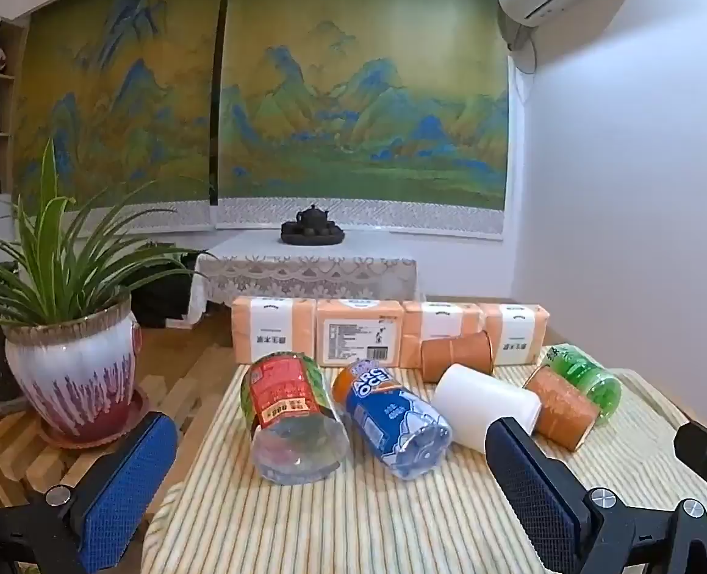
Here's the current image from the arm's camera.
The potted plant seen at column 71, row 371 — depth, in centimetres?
Looks like 26.8 centimetres.

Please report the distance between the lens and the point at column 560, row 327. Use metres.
The camera is 1.483 metres from the point at column 560, row 327.

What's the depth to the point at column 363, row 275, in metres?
Estimated at 1.185 metres.

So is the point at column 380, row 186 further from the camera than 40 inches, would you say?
Yes

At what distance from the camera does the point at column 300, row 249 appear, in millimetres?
Roughly 1314 millimetres from the viewpoint.

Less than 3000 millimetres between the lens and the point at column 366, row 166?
Yes

